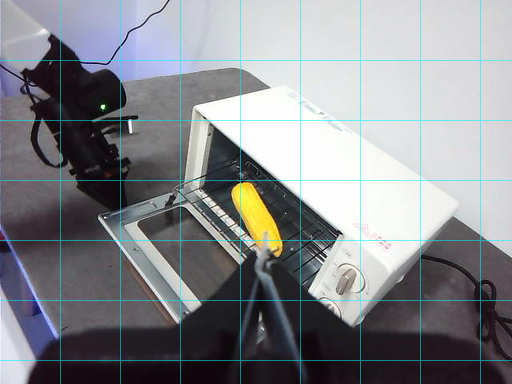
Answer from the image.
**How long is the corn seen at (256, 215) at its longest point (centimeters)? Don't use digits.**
Twelve centimetres

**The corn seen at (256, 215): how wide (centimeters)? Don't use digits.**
Four centimetres

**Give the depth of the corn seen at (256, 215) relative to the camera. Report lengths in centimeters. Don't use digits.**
Fifty-two centimetres

